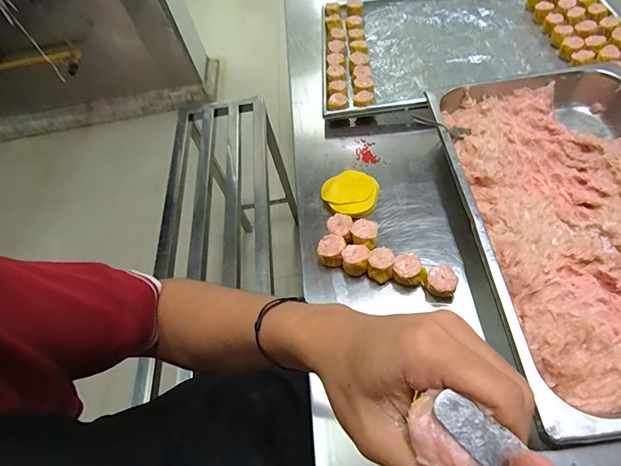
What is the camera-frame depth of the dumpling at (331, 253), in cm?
50.6
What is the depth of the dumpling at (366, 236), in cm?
51.3
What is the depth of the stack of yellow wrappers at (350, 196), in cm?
57.0
